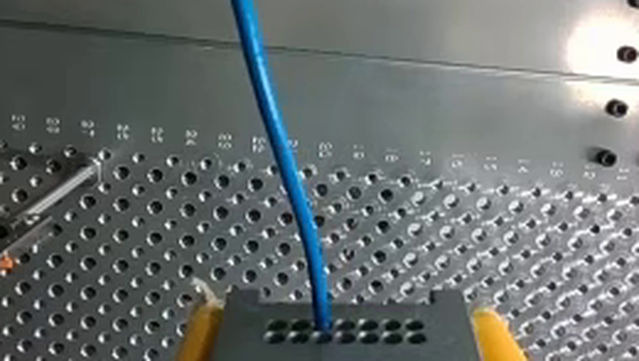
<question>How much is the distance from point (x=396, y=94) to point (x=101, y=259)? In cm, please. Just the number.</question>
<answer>20.7</answer>
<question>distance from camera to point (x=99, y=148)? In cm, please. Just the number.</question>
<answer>44.4</answer>
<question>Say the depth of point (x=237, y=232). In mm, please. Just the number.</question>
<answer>458</answer>
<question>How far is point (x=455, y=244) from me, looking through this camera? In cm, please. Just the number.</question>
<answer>45.6</answer>
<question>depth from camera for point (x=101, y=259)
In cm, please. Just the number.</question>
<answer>46.0</answer>
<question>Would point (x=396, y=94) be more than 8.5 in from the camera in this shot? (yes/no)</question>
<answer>yes</answer>
